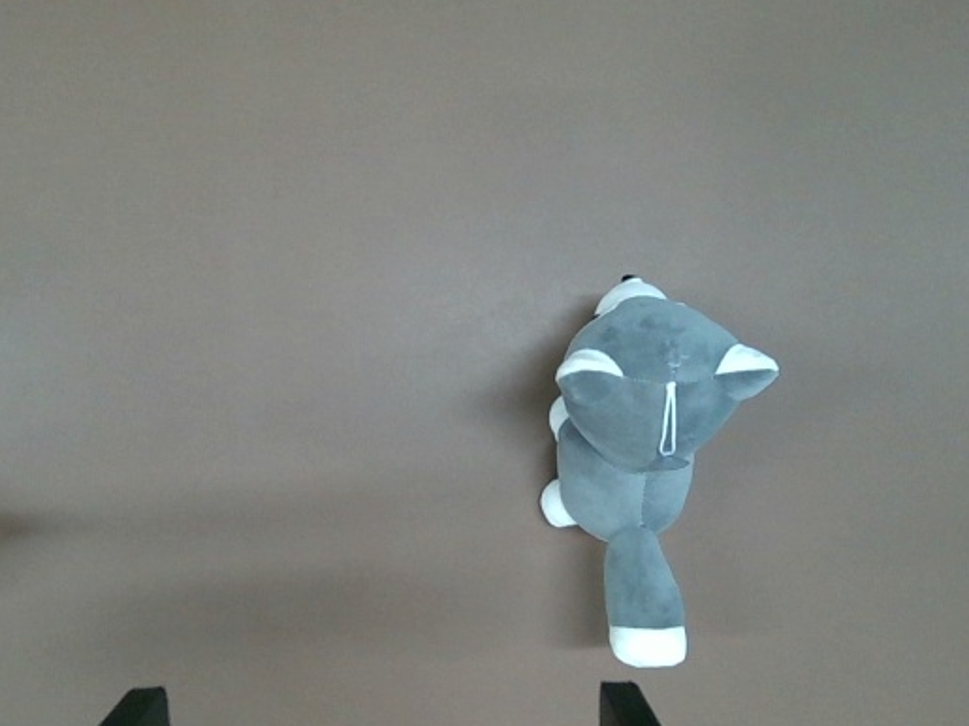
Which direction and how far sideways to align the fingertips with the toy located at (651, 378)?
About 150 mm right.
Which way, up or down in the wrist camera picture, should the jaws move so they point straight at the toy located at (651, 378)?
I'd say up.
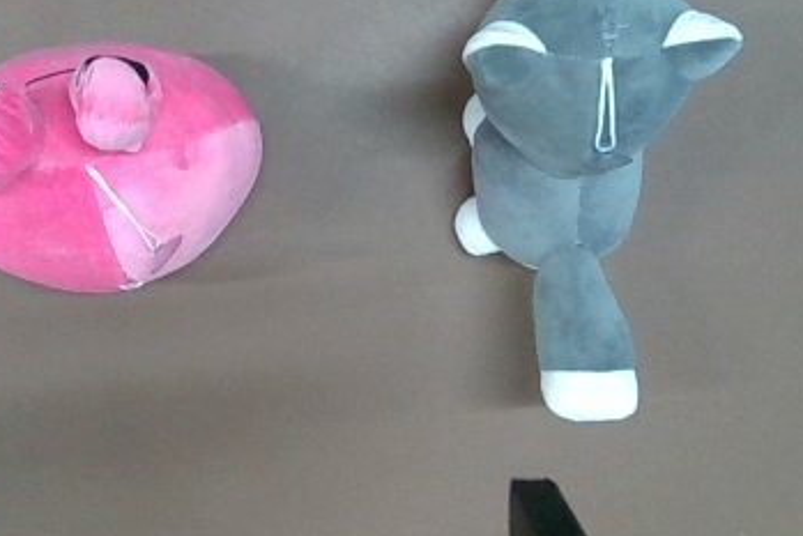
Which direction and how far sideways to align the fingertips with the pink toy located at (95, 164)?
About 94 mm left.
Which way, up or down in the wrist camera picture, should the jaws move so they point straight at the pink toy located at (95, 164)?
I'd say up.
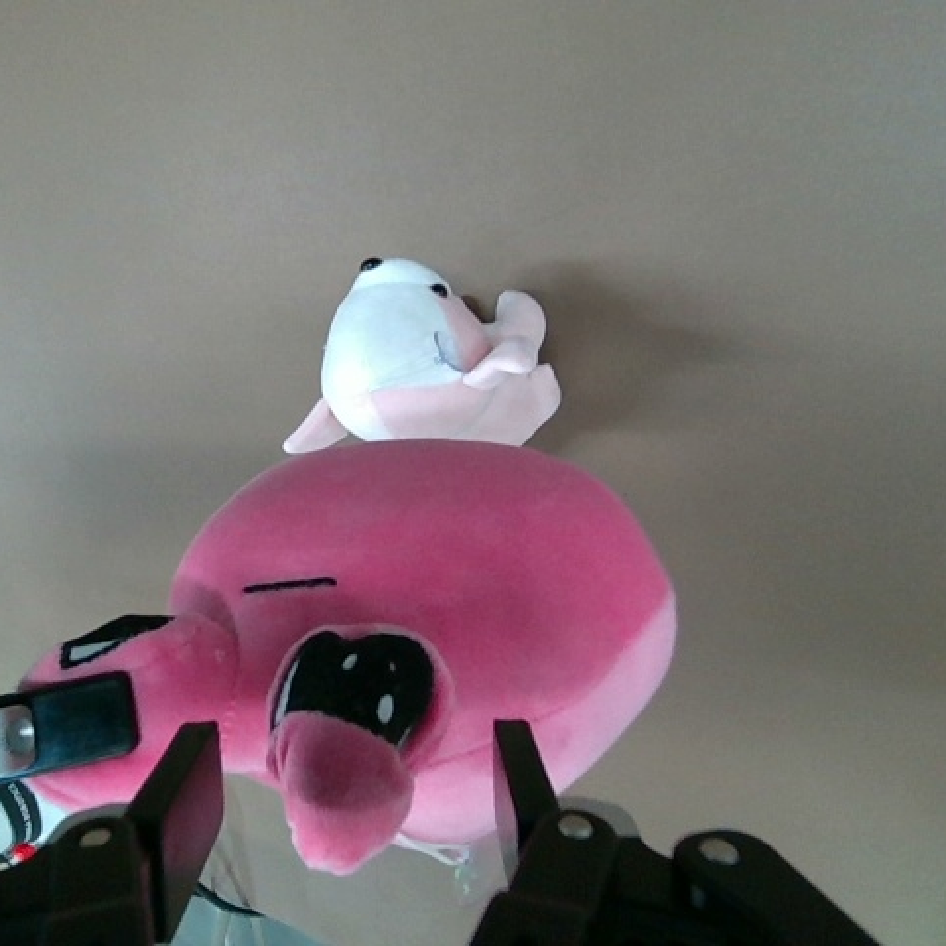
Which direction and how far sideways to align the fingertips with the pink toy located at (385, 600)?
About 6 mm right.
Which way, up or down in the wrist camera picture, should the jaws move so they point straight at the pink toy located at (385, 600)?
I'd say up.
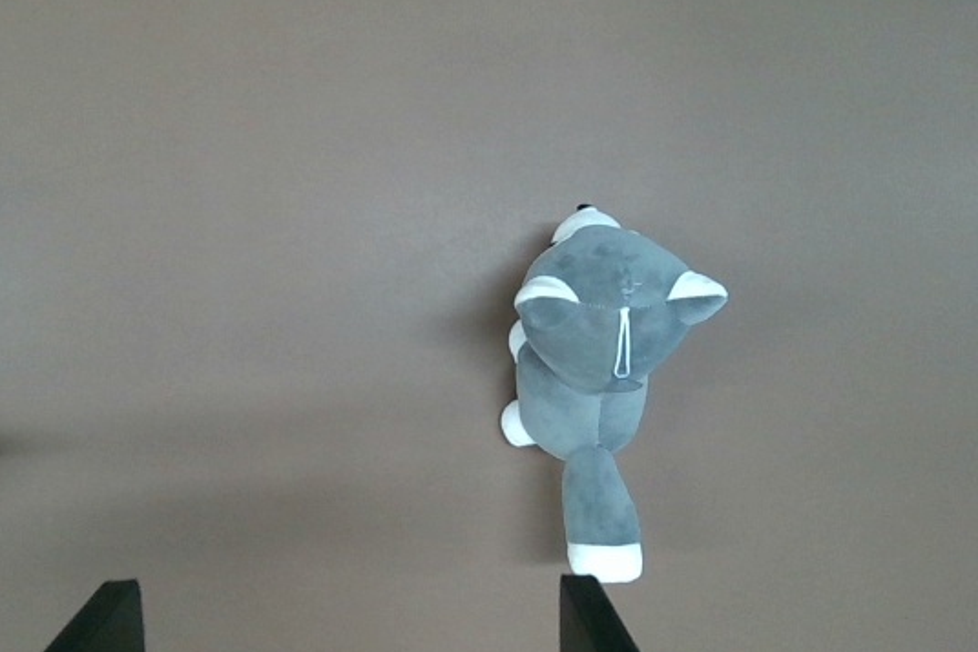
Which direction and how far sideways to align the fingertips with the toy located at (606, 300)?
About 149 mm right.
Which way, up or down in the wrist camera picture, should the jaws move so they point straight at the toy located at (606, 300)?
I'd say up.
